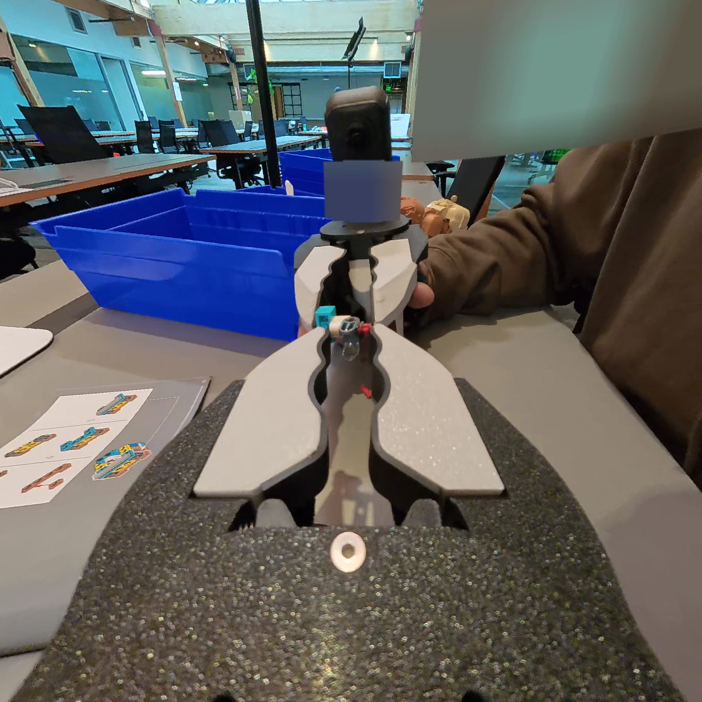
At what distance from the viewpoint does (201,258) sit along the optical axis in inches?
10.48

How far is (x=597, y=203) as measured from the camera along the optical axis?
0.928 feet

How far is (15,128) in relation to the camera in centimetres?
435.3

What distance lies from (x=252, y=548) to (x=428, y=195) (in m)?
1.433

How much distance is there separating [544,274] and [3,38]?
6.577 metres

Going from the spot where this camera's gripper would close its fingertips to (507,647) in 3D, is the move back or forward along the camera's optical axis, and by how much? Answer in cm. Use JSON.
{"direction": "back", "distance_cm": 10.4}

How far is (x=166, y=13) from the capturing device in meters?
4.891

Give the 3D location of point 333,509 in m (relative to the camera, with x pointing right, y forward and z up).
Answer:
(-0.010, 0.180, -0.096)

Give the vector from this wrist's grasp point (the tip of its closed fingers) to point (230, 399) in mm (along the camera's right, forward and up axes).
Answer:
(-35, -57, -24)

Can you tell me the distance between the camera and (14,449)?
0.198 metres

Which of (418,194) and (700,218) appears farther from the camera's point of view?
(418,194)

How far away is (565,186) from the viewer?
309 mm

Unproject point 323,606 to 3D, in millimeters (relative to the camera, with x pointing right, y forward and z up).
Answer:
(-4, 44, -38)

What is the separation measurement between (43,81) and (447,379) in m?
7.982

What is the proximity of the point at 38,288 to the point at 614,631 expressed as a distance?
612 millimetres

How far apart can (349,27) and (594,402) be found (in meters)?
7.172

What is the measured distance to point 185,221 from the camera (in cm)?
46.8

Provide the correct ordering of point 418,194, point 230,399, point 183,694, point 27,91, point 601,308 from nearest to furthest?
1. point 183,694
2. point 230,399
3. point 601,308
4. point 418,194
5. point 27,91

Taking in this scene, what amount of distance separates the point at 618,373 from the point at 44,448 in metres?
0.446

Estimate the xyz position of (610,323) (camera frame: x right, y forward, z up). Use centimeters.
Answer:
(23.7, 27.0, 2.5)

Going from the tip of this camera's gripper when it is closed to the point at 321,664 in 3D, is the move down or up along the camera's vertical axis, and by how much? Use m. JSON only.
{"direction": "down", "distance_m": 0.051}

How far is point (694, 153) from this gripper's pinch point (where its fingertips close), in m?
0.256

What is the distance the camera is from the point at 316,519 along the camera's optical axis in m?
0.175

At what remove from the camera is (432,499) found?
63 millimetres

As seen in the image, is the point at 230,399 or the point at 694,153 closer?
the point at 230,399

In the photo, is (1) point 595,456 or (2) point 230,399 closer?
(2) point 230,399

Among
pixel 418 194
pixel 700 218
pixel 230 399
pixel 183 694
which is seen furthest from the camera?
pixel 418 194
